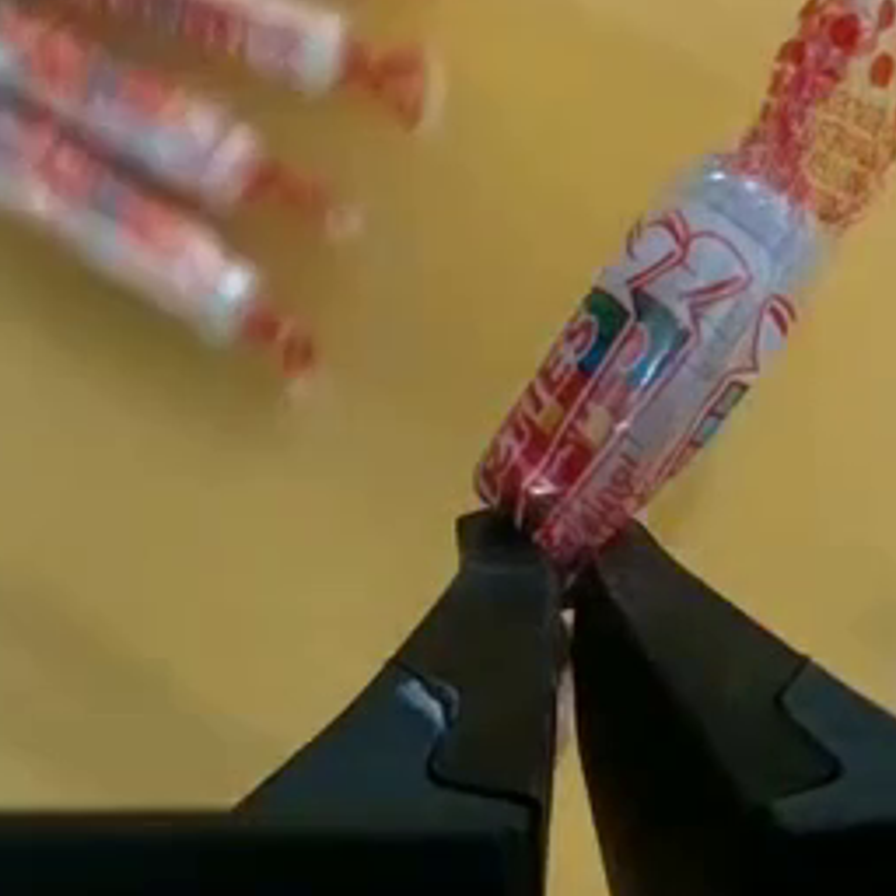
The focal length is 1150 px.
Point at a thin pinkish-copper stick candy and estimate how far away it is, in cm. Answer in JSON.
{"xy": [708, 288], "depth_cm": 9.9}
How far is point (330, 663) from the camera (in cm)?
18.6
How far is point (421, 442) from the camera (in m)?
0.19
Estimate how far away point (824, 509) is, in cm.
19.2
